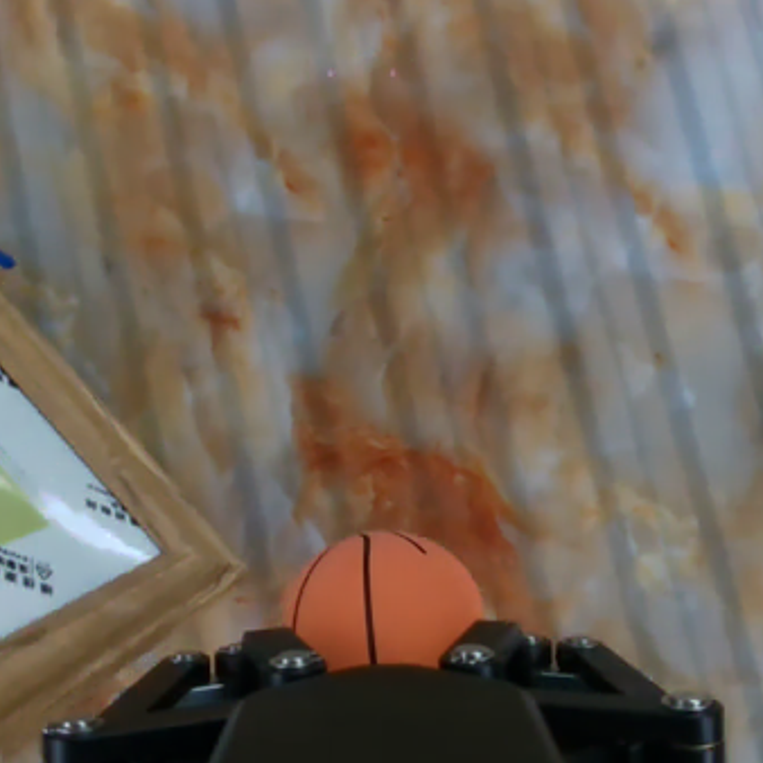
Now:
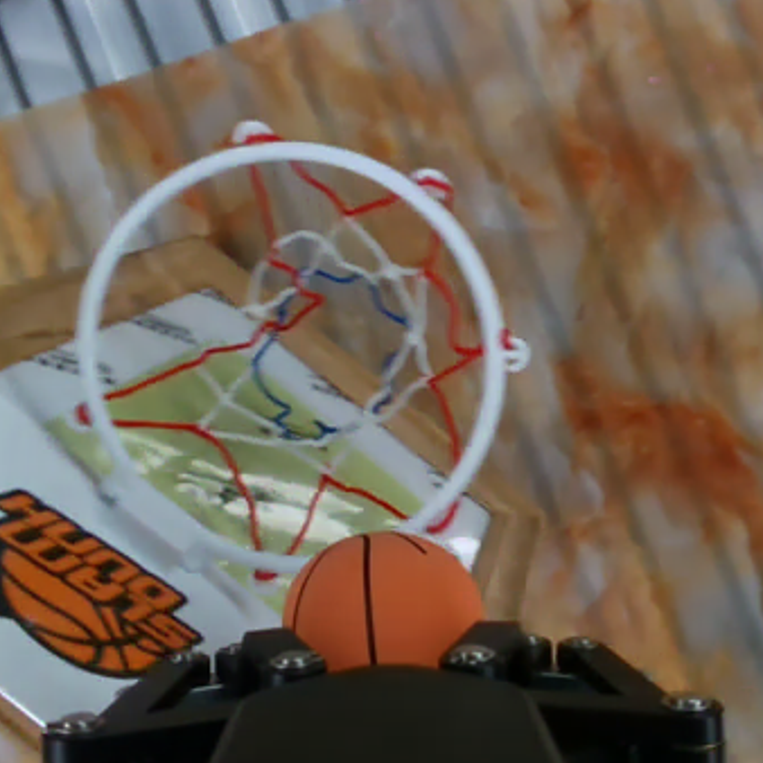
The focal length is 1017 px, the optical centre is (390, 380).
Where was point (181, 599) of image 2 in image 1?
out of view
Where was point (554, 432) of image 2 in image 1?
[280, 466]
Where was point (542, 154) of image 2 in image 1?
[320, 132]
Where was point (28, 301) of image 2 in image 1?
out of view
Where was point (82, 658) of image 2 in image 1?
out of view
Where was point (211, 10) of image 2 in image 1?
out of view
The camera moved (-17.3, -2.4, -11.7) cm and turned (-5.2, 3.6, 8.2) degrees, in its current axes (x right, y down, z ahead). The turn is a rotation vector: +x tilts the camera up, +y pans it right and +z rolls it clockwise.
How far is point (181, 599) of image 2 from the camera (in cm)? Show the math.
Same point in image 1: out of view, so can't triangulate
Depth by eye: about 33.5 cm
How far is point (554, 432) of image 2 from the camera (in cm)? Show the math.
Same point in image 1: (280, 466)
Lens distortion: small
Corrected for the turn = (280, 466) rotated by (5.2, -3.6, -8.2) degrees = (223, 394)
Parallax in x = 223 - 554 = -331 px
Pixels from centre = 223 - 390 = -167 px
Depth = (focal length * move right - pixels from centre * move ahead) / parallax = (1017 * (-17.3) - (-167) * (-11.7)) / (-331) = (-17594.1 - 1953.9) / (-331) = -19548 / (-331) = 59.1 cm
